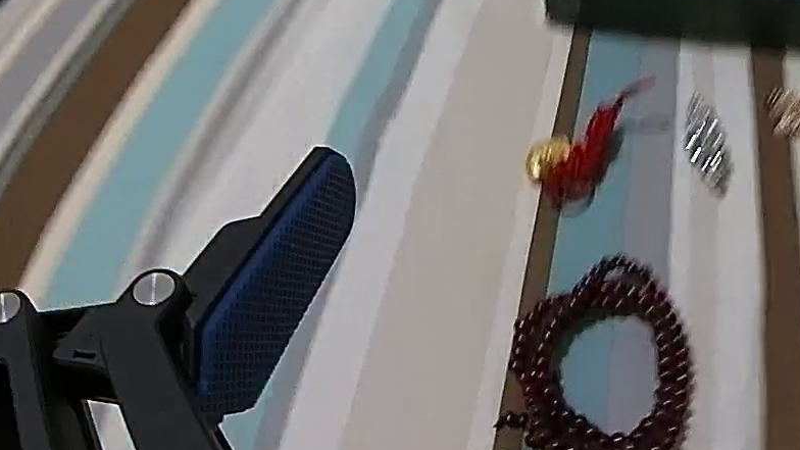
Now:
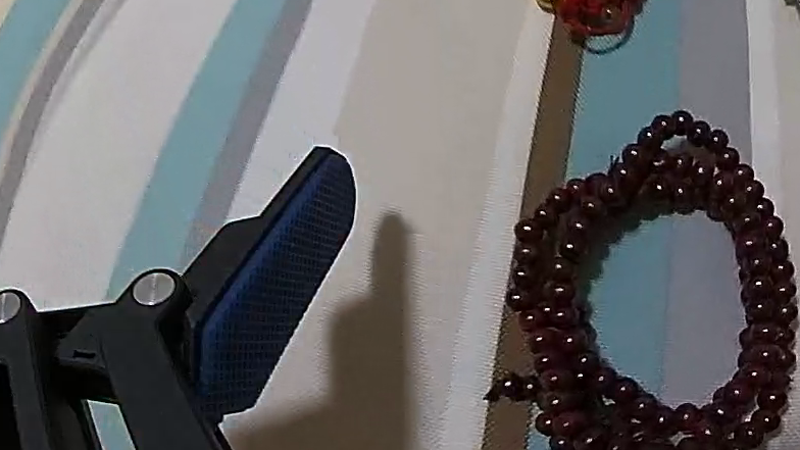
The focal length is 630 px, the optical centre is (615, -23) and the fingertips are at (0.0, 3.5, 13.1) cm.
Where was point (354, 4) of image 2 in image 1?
[402, 178]
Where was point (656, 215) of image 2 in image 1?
[604, 317]
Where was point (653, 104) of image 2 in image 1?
[604, 248]
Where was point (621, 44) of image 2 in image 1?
[586, 207]
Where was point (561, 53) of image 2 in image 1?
[544, 217]
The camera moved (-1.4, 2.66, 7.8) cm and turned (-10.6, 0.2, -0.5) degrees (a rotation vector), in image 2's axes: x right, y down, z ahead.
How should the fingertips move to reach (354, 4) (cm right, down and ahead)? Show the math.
Match in image 1: (402, 178)
Lens distortion: too large to triangulate
Depth by eye: about 15.8 cm
Right of the camera: about -7.0 cm
Down from the camera: about 0.7 cm
Offset = (right, down, depth) - fingertips = (-7.0, 0.7, 15.8) - (0.0, 3.5, 13.1) = (-7.0, -2.8, 2.7) cm
Between the fingers? no
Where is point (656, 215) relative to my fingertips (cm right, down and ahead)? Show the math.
Match in image 1: (604, 317)
Lens distortion: too large to triangulate
Depth by eye: about 12.6 cm
Right of the camera: about 0.9 cm
Down from the camera: about 5.0 cm
Offset = (right, down, depth) - fingertips = (0.9, 5.0, 12.6) - (0.0, 3.5, 13.1) = (0.9, 1.5, -0.5) cm
Between the fingers? maybe
